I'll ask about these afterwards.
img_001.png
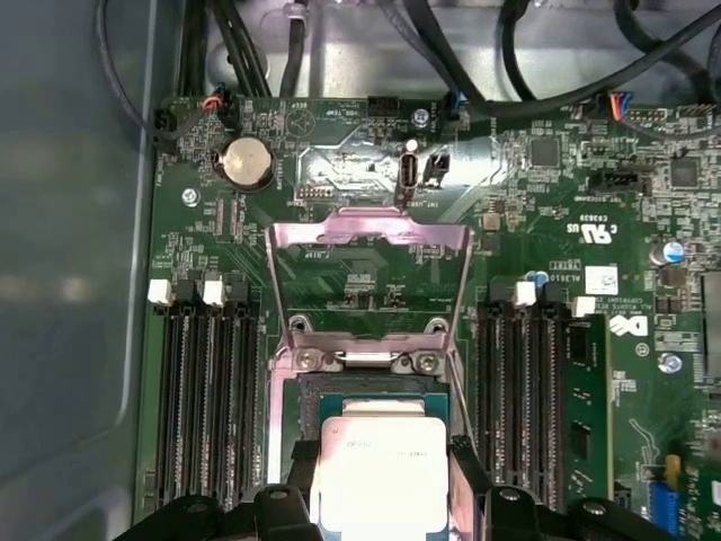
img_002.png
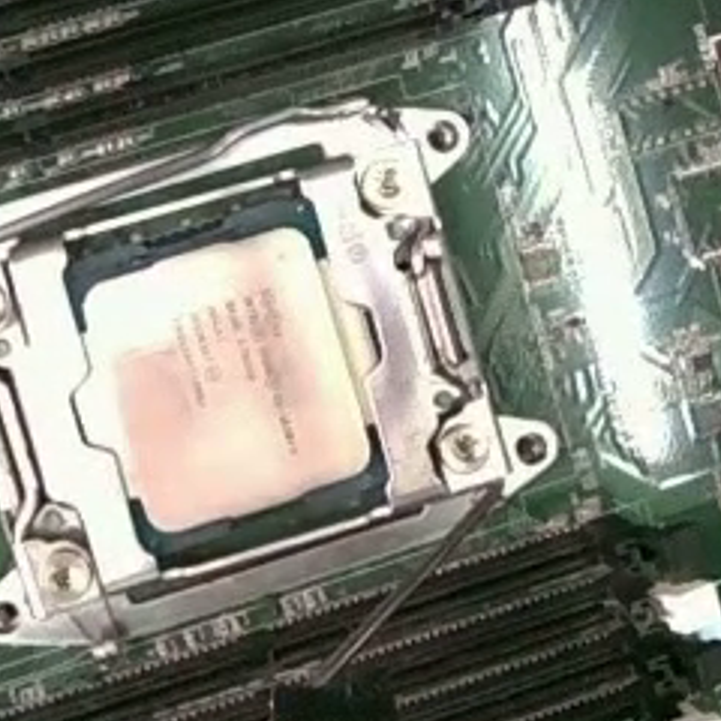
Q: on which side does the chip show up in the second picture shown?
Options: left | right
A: left
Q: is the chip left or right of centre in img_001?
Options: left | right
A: right
